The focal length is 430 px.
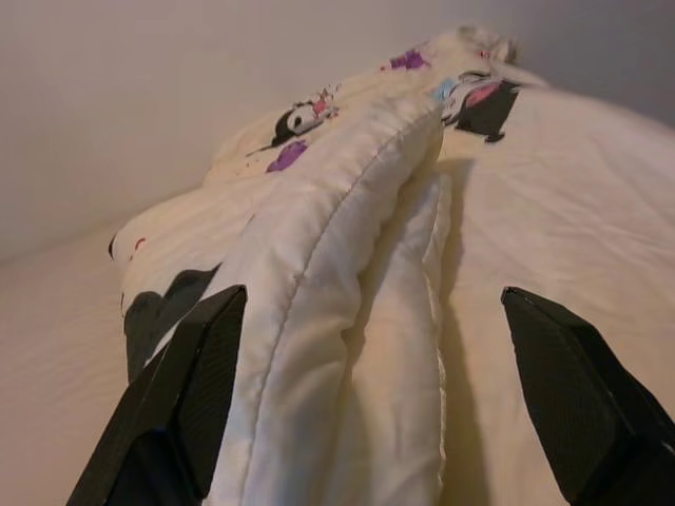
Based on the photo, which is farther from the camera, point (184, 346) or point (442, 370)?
point (442, 370)

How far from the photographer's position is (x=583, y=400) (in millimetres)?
76

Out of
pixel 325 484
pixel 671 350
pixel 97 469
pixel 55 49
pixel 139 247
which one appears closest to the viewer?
pixel 97 469

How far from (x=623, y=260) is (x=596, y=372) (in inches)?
6.31

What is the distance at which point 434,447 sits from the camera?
5.69 inches

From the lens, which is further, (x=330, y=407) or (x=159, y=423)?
(x=330, y=407)

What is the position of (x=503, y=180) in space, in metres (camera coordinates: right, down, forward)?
(0.118, -0.045, 0.304)

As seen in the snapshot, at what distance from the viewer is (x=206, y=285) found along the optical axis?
0.795 ft

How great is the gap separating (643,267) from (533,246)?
0.168ft

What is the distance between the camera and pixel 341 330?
16.7 centimetres

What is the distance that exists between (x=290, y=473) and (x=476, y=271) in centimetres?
15.1

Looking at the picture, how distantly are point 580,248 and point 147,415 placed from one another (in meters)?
0.221

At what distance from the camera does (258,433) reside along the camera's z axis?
0.131 meters

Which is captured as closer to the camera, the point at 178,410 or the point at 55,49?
the point at 178,410

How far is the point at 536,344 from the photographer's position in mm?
94

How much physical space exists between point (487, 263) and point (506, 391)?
8.3 centimetres

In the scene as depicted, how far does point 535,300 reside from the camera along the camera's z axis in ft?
0.326

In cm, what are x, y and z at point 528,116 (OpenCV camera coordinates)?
(16.5, -11.1, 36.9)

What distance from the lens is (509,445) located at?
0.512 ft

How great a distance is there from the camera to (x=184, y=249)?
0.322 metres

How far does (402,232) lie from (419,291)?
0.136 feet

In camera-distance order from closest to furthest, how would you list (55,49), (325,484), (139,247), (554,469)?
1. (554,469)
2. (325,484)
3. (139,247)
4. (55,49)

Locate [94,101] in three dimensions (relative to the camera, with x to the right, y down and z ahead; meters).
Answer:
(-0.532, -0.312, 0.931)
